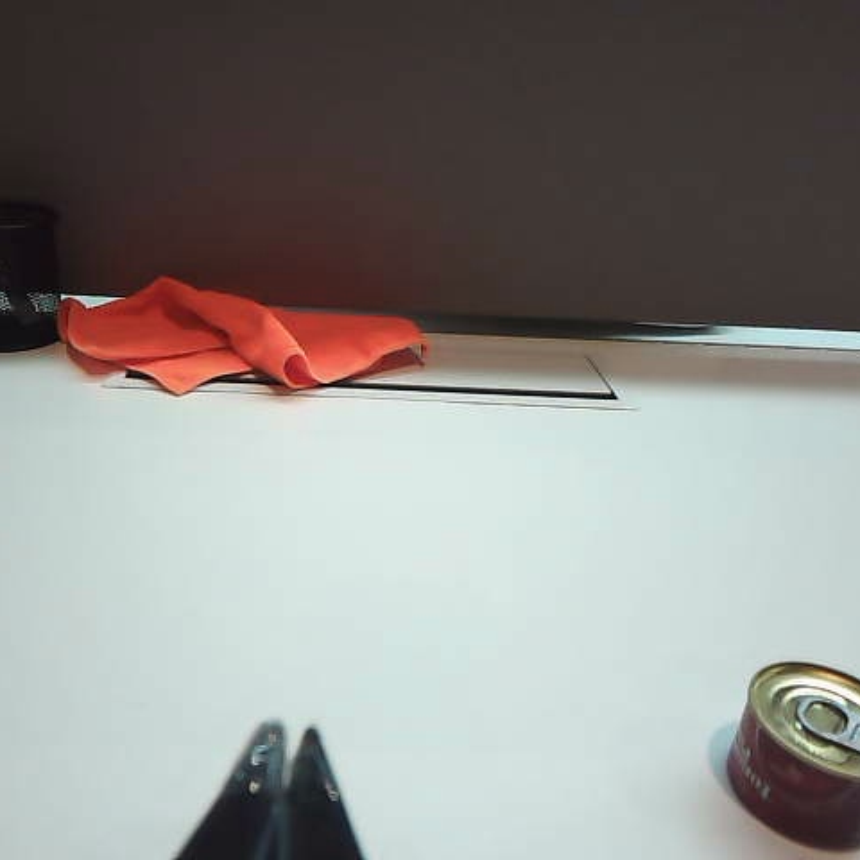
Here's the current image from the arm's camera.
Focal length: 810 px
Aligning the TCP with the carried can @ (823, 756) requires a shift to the right.
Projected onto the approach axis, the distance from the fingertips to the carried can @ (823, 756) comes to 11.9 centimetres.
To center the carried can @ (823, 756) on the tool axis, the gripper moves 15.7 centimetres to the right and 14.4 centimetres down.
